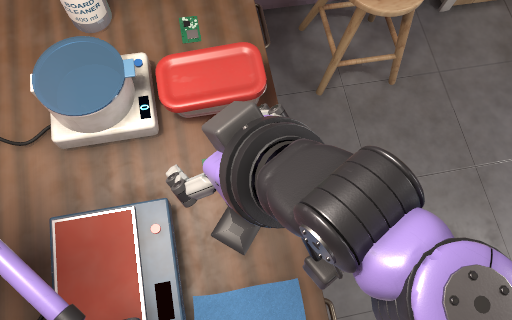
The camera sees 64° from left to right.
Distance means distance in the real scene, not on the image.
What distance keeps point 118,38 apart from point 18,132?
0.233 metres

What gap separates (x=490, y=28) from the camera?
1792mm

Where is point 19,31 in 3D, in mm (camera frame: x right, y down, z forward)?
(-419, -228, 729)

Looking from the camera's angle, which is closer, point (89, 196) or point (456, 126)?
point (89, 196)

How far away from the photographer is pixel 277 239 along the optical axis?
2.095 ft

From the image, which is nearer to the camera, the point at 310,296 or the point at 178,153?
the point at 310,296

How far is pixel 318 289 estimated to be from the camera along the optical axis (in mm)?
618

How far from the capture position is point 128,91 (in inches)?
24.49

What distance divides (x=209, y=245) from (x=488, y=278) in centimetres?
51.3

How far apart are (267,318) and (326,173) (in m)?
0.453

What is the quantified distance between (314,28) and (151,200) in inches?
52.93

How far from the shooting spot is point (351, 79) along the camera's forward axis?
1.664 meters

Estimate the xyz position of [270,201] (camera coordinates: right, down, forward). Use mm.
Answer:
(7, 21, 207)

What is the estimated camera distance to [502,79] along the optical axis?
171.0 cm

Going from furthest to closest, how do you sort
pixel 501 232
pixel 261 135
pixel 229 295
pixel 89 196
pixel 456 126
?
pixel 456 126
pixel 501 232
pixel 89 196
pixel 229 295
pixel 261 135

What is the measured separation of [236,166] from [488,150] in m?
1.647

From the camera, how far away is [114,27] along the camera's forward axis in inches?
29.28

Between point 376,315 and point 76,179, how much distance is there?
57.5 centimetres

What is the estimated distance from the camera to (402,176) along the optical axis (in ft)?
0.549

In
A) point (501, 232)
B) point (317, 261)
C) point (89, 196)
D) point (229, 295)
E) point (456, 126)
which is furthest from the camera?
point (456, 126)

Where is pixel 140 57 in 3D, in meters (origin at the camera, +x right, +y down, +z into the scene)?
(-0.191, -0.170, 0.679)

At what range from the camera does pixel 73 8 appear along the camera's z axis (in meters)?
0.670

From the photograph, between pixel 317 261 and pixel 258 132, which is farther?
pixel 317 261
